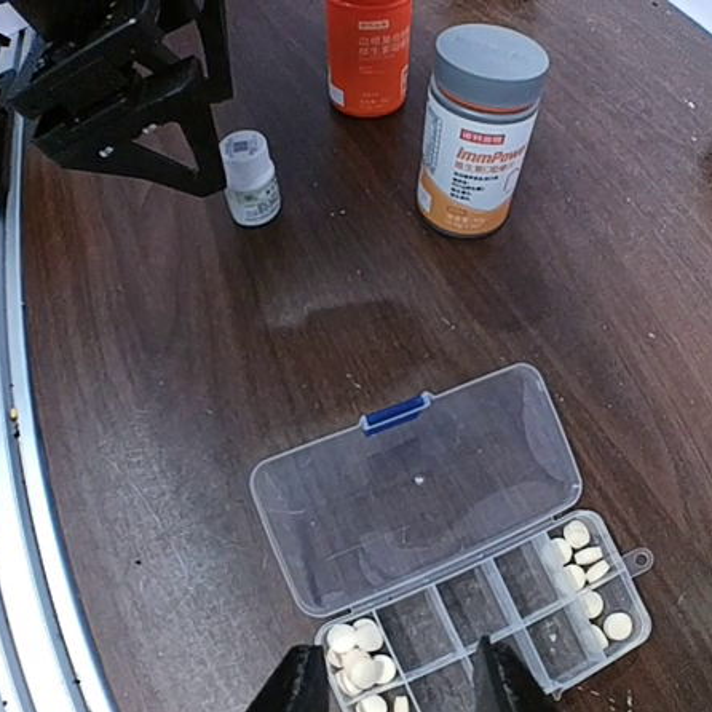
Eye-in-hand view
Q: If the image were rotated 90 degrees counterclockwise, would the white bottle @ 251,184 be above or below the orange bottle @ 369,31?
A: below
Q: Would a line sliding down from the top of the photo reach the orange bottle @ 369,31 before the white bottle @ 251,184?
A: yes
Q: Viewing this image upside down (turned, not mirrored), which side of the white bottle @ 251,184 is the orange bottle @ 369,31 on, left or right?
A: left
